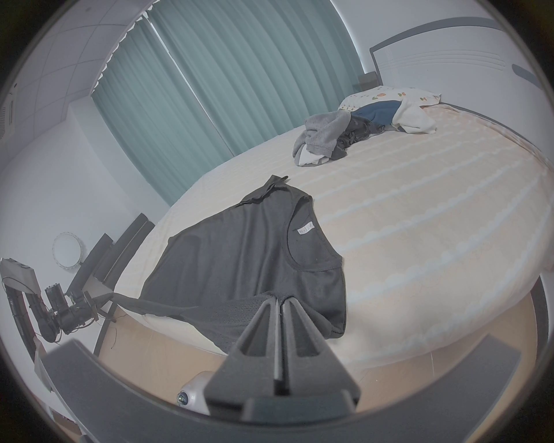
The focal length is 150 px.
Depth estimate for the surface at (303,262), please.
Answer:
23.0 cm.
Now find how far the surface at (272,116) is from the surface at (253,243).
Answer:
154.1 cm.
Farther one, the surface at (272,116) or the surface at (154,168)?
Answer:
The surface at (154,168).
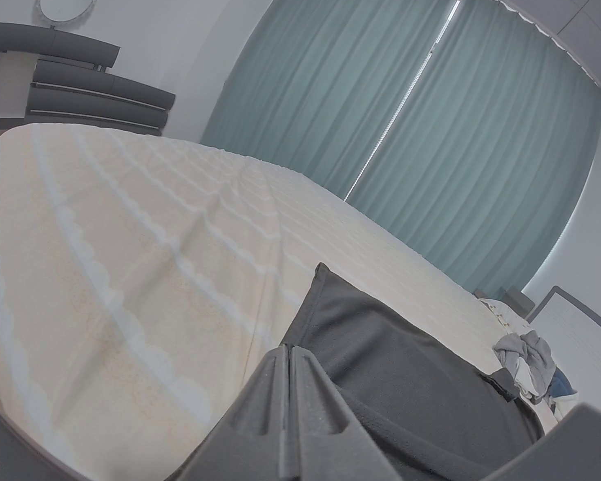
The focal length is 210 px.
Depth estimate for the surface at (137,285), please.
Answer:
13.0 cm.
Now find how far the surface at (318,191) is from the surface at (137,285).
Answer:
104.5 cm.
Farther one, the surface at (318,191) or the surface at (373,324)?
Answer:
The surface at (318,191).
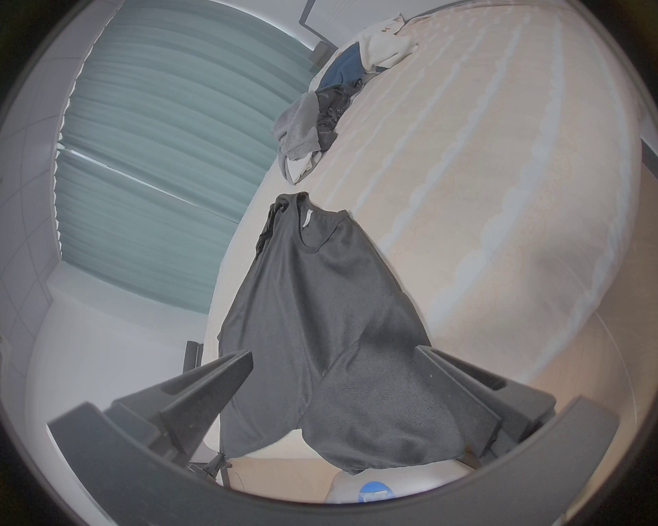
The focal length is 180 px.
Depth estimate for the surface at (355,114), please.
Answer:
32.8 cm.
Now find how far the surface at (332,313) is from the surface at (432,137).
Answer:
22.0 cm.
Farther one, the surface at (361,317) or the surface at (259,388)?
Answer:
The surface at (259,388).
